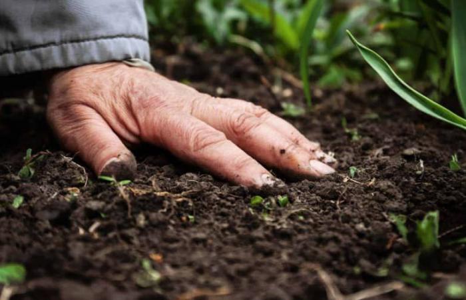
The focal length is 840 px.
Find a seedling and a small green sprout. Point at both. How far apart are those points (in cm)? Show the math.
Seedling: pixel (421, 244), depth ≈ 46.1 cm
Small green sprout: pixel (429, 232), depth ≈ 45.6 cm
Offset in the image plane ≈ 0.8 cm
Depth offset = 46.1 - 45.6 = 0.5 cm
Straight-line distance = √(offset in the image plane² + depth offset²) = √(0.8² + 0.5²) = 0.9 cm
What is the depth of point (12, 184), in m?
0.518
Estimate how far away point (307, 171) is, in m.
0.542
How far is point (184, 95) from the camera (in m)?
0.582
